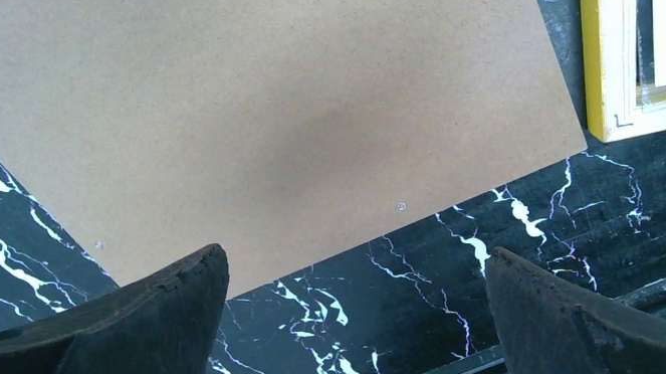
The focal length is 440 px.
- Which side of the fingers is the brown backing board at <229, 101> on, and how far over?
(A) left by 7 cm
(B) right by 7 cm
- (A) left by 7 cm
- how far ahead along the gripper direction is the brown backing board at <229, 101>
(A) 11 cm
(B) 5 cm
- (A) 11 cm
